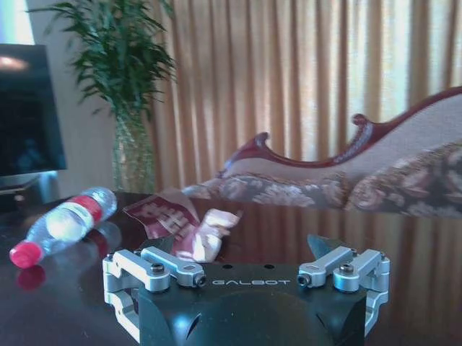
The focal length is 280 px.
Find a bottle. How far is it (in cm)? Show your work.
Position in the image: (65, 225)
Opposite edges: (51, 210), (73, 244)
Apparent size = √((73 - 51)² + (244 - 210)²) = 40 px
Physical size ≈ 6.1 cm
Distance = focal length · physical size / apparent size = 280 · 6.1 / 40 = 42.7 cm
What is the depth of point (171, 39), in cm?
257.3
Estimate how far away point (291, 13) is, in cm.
208.1
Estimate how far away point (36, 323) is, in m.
0.267
